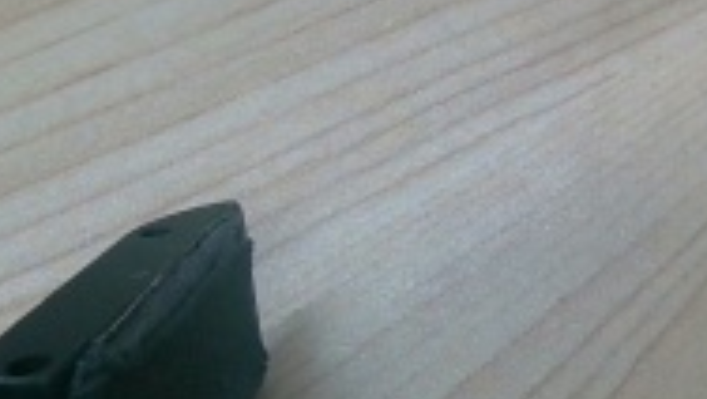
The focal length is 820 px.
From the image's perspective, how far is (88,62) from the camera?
0.135 metres

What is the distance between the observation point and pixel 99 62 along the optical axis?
13.4cm

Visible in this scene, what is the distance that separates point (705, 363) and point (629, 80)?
0.044 metres

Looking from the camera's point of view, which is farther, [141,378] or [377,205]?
[377,205]

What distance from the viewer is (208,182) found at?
121 mm

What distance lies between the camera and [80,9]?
0.460ft

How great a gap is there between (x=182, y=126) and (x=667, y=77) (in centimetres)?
7.1

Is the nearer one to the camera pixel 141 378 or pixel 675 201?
pixel 141 378

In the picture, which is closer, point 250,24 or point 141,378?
point 141,378

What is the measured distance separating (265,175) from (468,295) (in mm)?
34

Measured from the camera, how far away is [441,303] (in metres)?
0.105

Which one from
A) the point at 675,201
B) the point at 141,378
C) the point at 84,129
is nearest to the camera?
the point at 141,378

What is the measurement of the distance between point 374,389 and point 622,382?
3.1 centimetres

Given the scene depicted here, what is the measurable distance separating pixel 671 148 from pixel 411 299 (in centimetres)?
4.2

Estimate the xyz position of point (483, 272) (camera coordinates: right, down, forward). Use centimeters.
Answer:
(1.7, 1.0, 10.6)

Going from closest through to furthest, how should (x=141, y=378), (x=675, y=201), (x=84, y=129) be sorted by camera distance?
(x=141, y=378)
(x=675, y=201)
(x=84, y=129)

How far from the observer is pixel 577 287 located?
102mm

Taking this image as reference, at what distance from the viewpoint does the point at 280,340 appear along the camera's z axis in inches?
4.21

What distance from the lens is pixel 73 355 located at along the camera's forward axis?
6.8 cm

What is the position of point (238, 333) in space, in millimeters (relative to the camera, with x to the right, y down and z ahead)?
(-11, 14, 89)

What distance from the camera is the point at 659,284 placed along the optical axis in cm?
10.0

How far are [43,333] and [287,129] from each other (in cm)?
5.7

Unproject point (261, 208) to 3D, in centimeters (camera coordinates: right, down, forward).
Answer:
(-1.2, 0.2, 11.7)
